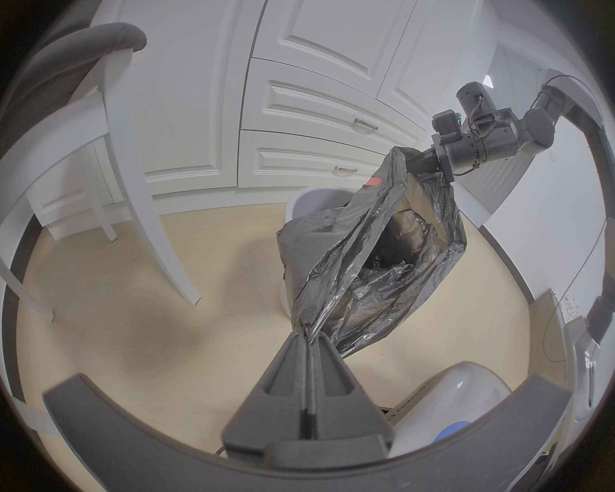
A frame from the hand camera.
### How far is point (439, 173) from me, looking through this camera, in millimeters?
Point (439, 173) sits about 214 millimeters away.

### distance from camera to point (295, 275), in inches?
It's roughly 4.5 inches from the lens.

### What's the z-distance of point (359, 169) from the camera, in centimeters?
It's about 63.5 centimeters away.

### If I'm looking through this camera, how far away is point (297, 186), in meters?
Around 0.600 meters.

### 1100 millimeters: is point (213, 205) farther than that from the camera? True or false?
false

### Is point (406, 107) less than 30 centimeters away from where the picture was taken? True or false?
false

